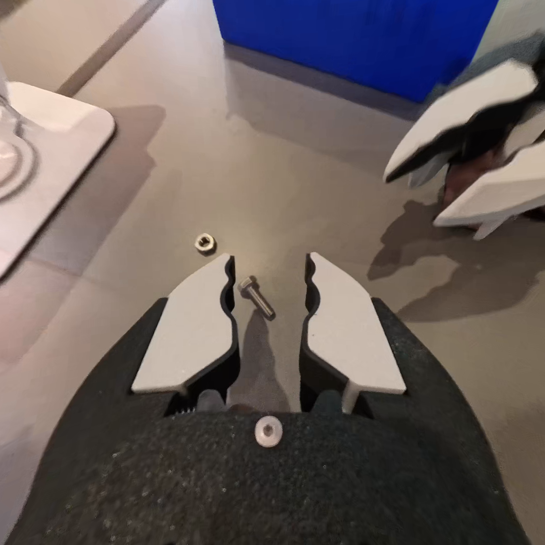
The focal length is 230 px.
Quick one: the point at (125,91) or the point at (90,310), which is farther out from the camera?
point at (125,91)
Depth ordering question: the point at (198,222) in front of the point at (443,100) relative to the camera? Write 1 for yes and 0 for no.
0
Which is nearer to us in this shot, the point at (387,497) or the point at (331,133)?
point at (387,497)
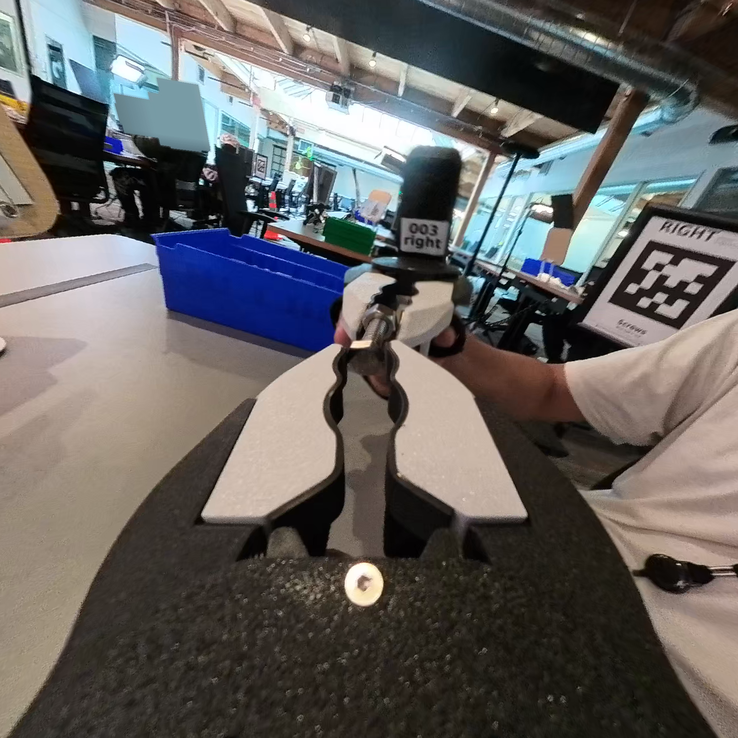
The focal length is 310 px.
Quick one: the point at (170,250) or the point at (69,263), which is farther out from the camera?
point at (69,263)
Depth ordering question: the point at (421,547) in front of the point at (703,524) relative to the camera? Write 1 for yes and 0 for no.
1
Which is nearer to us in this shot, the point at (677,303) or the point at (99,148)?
point at (677,303)
